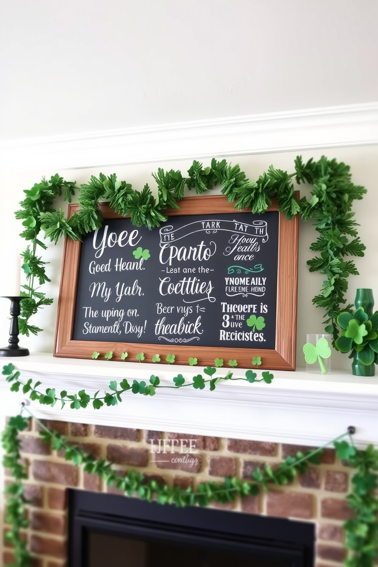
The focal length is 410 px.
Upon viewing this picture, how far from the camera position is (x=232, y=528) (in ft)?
4.59

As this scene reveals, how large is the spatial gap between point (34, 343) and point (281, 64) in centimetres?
138

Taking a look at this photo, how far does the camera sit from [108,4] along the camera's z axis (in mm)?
1016

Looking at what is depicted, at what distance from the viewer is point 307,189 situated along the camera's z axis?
57.9 inches

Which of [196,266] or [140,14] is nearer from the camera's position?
[140,14]

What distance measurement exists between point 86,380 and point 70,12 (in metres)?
1.10

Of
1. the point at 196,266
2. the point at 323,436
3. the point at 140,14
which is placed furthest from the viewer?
the point at 196,266

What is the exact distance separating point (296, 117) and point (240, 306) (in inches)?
27.9

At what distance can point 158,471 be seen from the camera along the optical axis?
1466 millimetres

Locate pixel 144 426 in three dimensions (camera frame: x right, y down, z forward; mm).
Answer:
(-160, 513, 1466)

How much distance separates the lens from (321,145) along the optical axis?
1459mm

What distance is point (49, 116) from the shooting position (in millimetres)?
1563

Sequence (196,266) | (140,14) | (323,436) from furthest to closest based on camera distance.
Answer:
1. (196,266)
2. (323,436)
3. (140,14)

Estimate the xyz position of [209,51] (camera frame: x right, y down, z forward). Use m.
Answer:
(0.06, -0.67, 1.17)

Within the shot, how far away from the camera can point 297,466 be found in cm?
132

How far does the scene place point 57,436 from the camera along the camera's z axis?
1537 mm

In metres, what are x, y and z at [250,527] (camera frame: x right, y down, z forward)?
(0.21, 0.82, 1.38)

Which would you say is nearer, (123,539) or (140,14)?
(140,14)

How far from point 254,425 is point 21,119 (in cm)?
144

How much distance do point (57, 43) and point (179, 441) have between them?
4.31ft

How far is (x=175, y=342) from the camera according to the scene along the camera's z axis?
1479mm

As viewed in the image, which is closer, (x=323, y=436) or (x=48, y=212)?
(x=323, y=436)

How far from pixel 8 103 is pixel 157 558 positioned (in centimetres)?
175
